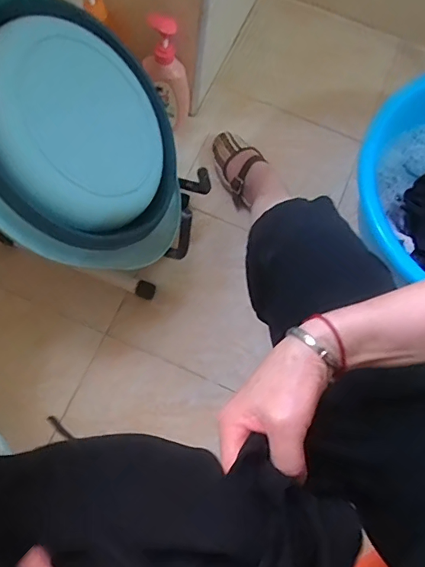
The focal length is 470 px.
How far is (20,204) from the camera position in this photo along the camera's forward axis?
1.758 feet

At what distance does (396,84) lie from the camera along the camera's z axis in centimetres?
107.2

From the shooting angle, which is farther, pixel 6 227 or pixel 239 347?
pixel 239 347

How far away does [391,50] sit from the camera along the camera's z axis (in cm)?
110.8

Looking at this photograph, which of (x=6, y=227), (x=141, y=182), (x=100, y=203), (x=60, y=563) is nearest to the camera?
(x=60, y=563)

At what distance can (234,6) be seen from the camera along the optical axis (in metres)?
1.149

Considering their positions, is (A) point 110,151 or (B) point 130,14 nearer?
(A) point 110,151

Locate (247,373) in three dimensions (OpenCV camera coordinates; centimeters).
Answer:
(5.8, 15.7, 81.2)

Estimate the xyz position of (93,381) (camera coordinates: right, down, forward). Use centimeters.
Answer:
(-20.7, 16.9, 79.0)

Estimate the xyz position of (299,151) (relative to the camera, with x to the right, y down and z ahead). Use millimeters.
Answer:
(178, -272, 1019)

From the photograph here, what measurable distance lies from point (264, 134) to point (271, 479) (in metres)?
0.836

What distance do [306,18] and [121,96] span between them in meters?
0.641

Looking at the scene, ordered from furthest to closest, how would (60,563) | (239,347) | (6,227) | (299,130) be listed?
(299,130) > (239,347) > (6,227) > (60,563)

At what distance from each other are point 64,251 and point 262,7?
0.851 meters

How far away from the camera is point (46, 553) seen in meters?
0.343

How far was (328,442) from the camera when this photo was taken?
0.467m

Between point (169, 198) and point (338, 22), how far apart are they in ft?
2.199

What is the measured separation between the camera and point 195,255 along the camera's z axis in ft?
2.932

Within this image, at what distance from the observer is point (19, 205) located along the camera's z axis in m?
0.536

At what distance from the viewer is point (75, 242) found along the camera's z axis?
585 millimetres

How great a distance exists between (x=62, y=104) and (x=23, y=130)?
0.072 metres

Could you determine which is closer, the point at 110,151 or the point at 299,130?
the point at 110,151

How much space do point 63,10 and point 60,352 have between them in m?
0.513
